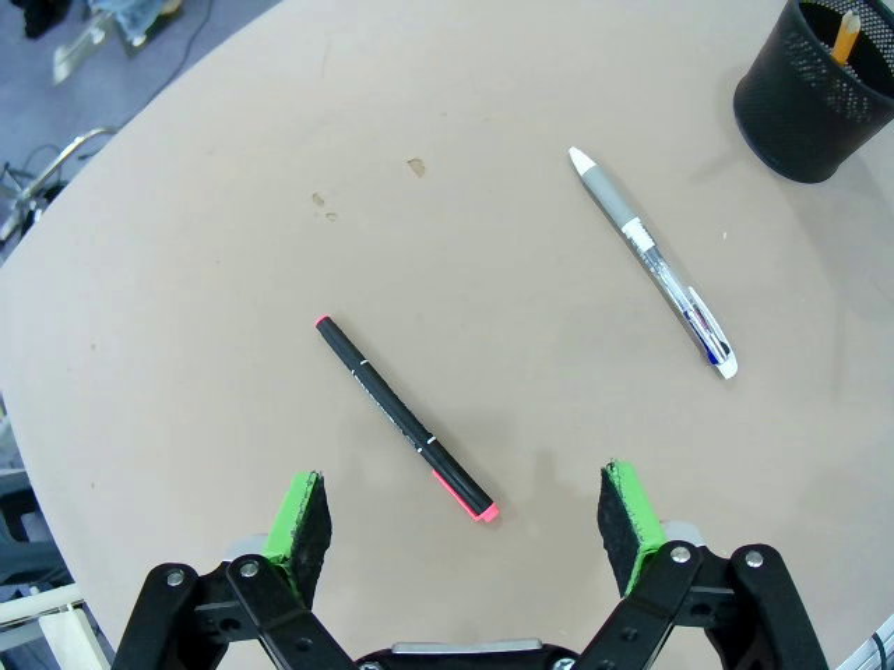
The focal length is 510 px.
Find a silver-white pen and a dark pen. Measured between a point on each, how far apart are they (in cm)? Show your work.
Silver-white pen: at (654, 265), depth ≈ 23.4 cm
Dark pen: at (401, 418), depth ≈ 24.2 cm
Offset in the image plane ≈ 14.5 cm
Depth offset = 24.2 - 23.4 = 0.8 cm
Distance = √(offset in the image plane² + depth offset²) = √(14.5² + 0.8²) = 14.5 cm
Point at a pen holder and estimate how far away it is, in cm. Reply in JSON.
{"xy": [812, 97], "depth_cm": 17.0}
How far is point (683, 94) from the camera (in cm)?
24.8
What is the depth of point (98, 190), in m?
0.30
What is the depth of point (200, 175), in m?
0.29
